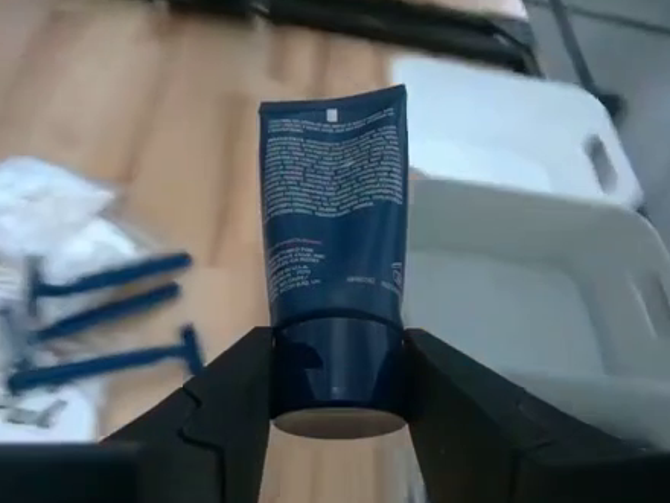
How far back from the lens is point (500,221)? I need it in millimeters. 372
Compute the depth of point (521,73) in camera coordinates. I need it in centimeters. 56.3
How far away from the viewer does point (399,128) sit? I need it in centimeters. 11.6
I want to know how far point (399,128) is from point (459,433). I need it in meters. 0.069
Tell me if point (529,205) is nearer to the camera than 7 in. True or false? false
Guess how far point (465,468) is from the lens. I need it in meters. 0.075
